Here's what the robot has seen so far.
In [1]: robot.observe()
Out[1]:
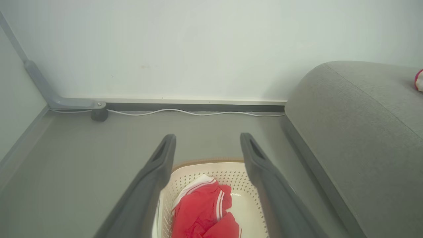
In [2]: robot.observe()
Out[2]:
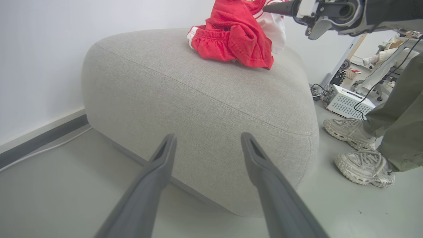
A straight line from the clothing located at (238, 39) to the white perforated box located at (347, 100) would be one thousand two hundred sixty-two millimetres long.
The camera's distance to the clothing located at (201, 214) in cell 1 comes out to four hundred thirty-three millimetres.
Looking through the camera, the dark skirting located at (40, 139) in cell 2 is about four hundred seventy-six millimetres away.
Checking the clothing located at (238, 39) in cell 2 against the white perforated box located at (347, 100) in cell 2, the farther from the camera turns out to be the white perforated box.
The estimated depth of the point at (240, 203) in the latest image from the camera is three hundred thirty-two millimetres.
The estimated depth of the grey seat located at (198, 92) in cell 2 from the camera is two hundred ninety-one millimetres.
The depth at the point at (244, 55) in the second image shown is three hundred thirty-three millimetres.
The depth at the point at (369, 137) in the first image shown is three hundred sixty-seven millimetres.
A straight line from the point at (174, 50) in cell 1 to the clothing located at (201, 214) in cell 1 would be five hundred fifty-four millimetres long.
